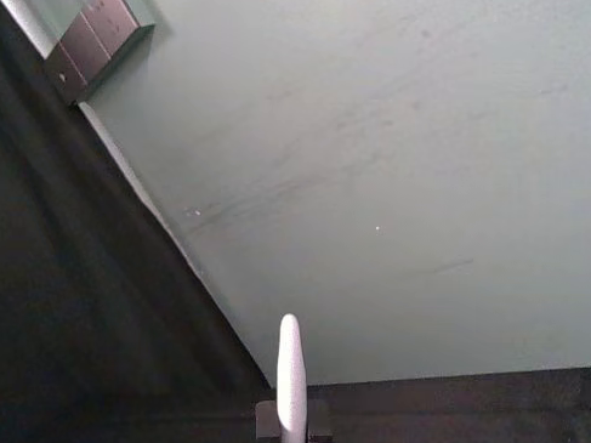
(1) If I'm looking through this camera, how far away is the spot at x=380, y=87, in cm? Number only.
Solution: 63.6
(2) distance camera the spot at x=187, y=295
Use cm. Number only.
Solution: 94.4
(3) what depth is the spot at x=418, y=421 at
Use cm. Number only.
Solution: 37.2
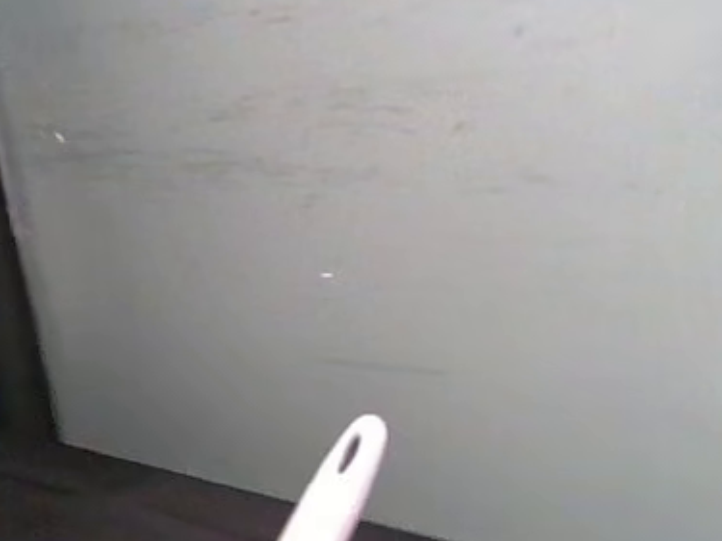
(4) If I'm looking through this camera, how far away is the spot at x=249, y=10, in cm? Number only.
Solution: 69.0
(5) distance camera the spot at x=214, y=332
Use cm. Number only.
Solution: 81.9
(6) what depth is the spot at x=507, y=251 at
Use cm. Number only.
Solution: 67.0
